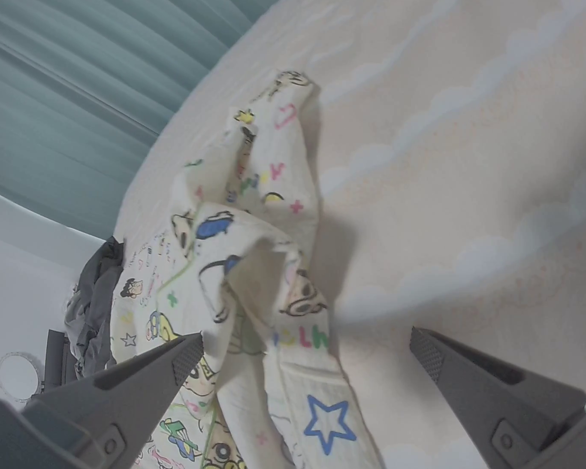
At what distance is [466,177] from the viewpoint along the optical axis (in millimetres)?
82

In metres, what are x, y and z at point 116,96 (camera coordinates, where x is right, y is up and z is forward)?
(-1.140, 0.864, 1.042)

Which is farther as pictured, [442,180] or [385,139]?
[385,139]

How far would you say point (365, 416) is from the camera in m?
0.082

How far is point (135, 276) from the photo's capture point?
14.89 inches

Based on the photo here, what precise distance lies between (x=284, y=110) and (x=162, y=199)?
413 mm

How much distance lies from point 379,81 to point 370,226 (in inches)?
4.31

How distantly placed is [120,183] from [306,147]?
2.176m

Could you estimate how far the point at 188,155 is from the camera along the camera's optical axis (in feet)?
1.383

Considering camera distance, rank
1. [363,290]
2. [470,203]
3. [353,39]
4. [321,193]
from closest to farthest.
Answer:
[470,203], [363,290], [321,193], [353,39]

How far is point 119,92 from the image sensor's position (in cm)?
102.9

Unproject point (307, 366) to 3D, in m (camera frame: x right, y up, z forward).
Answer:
(0.007, -0.068, 0.105)

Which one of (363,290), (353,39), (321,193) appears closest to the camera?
(363,290)

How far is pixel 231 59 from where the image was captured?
590 millimetres

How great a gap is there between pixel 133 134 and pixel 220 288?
70.37 inches

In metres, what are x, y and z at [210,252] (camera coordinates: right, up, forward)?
(-0.034, -0.008, 0.088)

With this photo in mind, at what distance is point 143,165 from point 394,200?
53.44 inches

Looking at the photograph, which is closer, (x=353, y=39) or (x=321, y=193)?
(x=321, y=193)

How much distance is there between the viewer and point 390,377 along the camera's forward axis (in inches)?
3.23

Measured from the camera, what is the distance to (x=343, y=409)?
0.288 ft

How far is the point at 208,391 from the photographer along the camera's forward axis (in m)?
0.103

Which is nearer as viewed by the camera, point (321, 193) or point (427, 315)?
point (427, 315)

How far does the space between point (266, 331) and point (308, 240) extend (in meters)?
0.056
